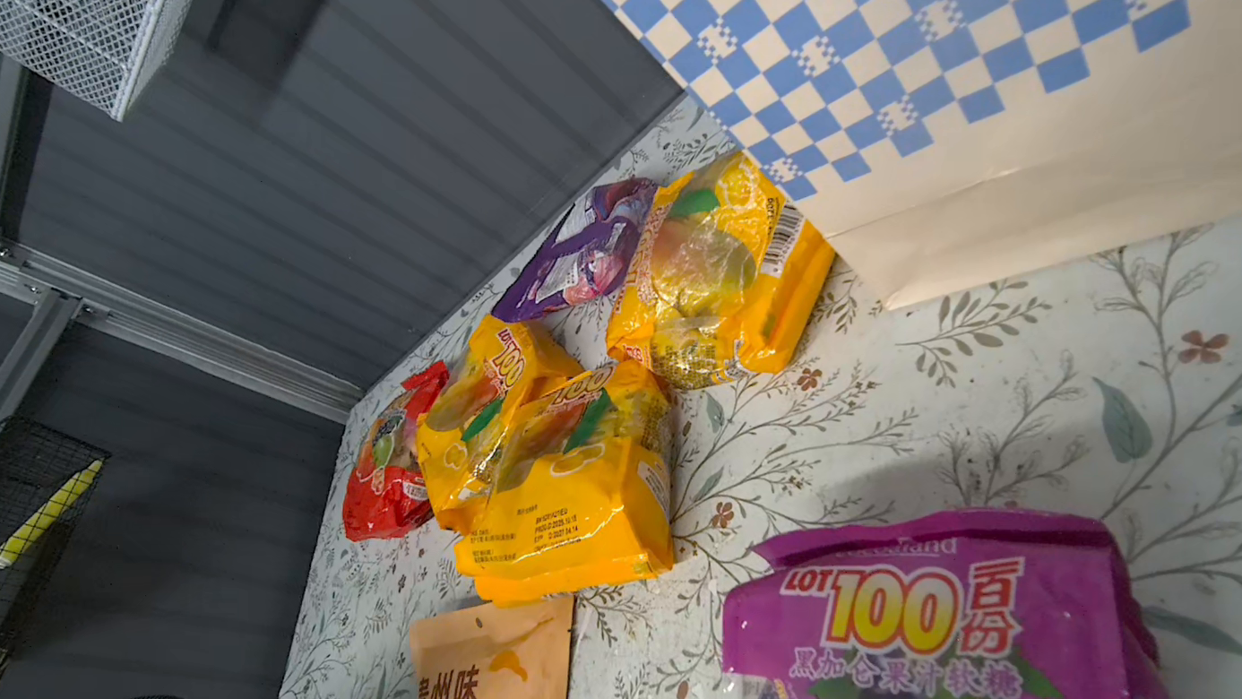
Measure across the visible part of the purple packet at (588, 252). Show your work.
Actual size ≈ 14.0 cm
Edges: (538, 318), (646, 179)
Size in pixels = √((646 − 538)² + (318 − 179)²) = 176 px
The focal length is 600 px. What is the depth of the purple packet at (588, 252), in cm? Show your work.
Distance from the camera = focal length × actual size / size in pixels = 600 × 14.0 / 176 = 47.7 cm
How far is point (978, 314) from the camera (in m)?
0.293
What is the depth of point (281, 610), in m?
0.834
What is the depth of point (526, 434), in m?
0.424
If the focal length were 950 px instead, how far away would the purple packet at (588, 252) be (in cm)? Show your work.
Distance from the camera = focal length × actual size / size in pixels = 950 × 14.0 / 176 = 75.6 cm
